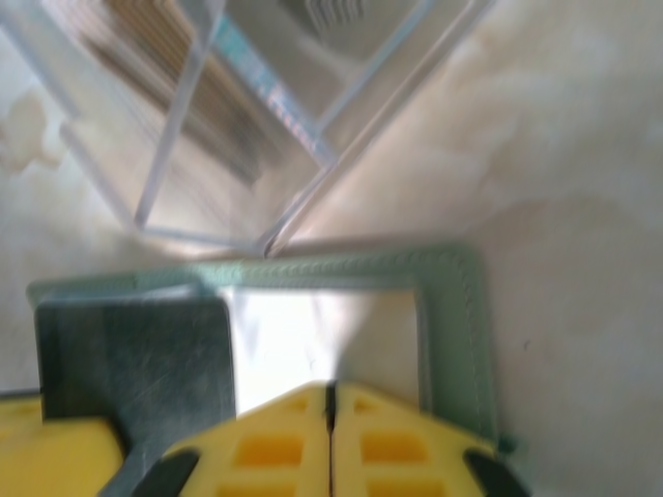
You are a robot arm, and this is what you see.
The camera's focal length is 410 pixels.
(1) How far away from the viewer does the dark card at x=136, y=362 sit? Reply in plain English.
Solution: Close to 11.4 centimetres.
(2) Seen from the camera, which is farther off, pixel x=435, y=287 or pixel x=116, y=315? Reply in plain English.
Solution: pixel x=116, y=315
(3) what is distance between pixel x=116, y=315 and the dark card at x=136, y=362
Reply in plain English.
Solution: Roughly 1.5 centimetres.
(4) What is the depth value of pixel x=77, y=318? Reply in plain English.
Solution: 11.3 centimetres from the camera.
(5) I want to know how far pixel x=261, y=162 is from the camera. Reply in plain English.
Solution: 10.2 centimetres from the camera.
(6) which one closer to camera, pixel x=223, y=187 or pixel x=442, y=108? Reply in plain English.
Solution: It's pixel x=442, y=108.
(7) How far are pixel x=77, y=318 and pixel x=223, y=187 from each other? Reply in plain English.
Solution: 5.6 centimetres or so.
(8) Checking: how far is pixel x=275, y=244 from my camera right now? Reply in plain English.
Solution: I'd estimate 10.4 centimetres.
